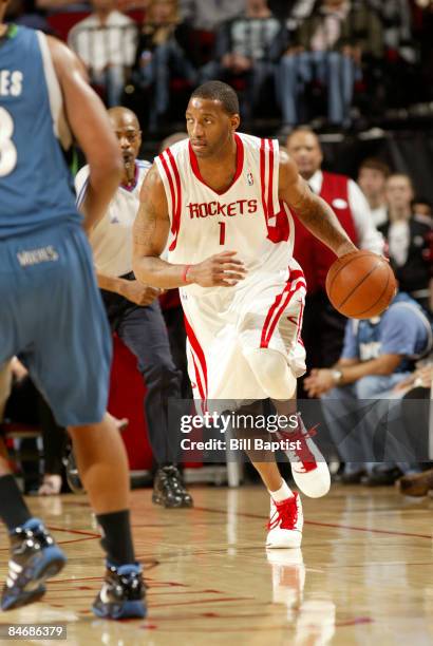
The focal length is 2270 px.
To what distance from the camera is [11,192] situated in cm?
618

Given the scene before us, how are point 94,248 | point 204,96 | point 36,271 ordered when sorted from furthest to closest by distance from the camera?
point 94,248 > point 204,96 > point 36,271

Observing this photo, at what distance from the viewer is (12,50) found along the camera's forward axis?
20.2 feet

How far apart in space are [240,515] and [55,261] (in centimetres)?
671

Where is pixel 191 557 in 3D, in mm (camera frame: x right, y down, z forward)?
(-101, 960, 9281)

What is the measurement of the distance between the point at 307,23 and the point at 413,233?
5.75 metres

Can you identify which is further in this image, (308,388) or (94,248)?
(308,388)

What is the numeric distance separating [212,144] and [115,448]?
3735 mm

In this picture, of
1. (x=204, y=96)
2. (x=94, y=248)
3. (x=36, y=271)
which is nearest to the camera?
(x=36, y=271)

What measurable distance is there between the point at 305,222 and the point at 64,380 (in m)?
4.14

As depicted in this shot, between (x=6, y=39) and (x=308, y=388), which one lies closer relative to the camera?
(x=6, y=39)

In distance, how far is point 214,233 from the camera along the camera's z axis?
10289 millimetres

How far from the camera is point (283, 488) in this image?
9969mm

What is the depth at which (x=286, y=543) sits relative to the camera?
9672 millimetres

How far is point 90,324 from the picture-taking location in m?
6.26

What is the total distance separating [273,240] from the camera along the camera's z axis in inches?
407

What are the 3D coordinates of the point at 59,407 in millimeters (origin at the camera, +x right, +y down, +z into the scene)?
(-433, 235, 6277)

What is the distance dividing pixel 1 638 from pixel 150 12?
57.6 ft

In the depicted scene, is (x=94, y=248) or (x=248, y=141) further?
(x=94, y=248)

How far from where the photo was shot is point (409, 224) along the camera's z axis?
17.9 metres

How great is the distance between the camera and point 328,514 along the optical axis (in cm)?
1273

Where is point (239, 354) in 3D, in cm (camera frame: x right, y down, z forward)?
(10, 14, 1009)

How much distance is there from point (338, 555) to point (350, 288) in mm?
1690
